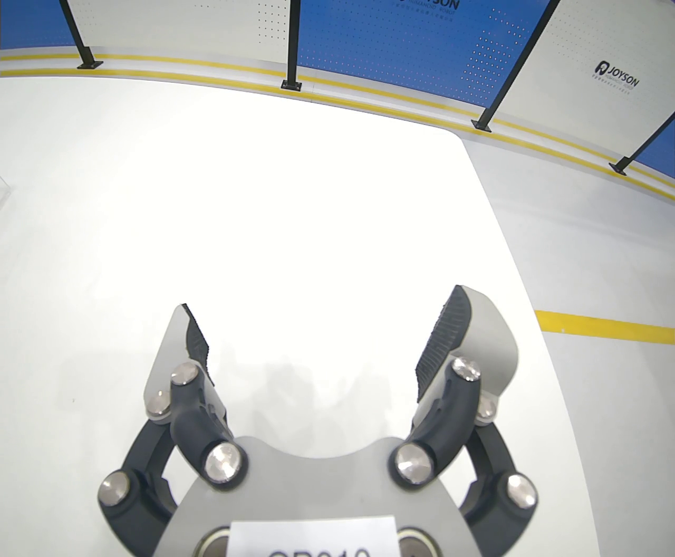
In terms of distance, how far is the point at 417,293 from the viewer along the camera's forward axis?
243 millimetres

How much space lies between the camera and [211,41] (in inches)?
58.75

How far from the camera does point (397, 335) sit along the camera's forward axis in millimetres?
215

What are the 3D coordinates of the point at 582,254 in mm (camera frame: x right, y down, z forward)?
(1484, -101, 1450)

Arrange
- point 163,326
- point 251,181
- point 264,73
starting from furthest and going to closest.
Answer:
point 264,73
point 251,181
point 163,326

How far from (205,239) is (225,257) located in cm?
2.8

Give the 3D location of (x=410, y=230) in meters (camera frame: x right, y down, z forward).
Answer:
(0.089, -0.046, 0.290)

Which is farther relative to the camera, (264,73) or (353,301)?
(264,73)

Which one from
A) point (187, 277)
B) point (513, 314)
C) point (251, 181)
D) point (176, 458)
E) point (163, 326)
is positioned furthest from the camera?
point (251, 181)

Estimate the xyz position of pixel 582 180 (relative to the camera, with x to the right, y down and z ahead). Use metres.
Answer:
(2.008, -0.723, 1.933)

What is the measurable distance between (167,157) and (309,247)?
0.672 feet

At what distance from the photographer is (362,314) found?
0.221 m

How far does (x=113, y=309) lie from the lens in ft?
0.627

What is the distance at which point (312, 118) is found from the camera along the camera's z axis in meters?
0.390

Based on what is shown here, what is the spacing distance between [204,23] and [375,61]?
102.1 centimetres

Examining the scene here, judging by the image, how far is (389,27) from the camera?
1.363 meters

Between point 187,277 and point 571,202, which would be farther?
point 571,202

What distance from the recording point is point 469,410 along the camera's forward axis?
67mm

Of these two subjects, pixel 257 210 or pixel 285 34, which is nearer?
pixel 257 210

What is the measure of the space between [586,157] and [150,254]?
309.7 centimetres

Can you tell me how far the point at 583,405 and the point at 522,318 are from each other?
1.279 meters

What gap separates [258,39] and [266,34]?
0.057m

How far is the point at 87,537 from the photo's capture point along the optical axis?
120mm
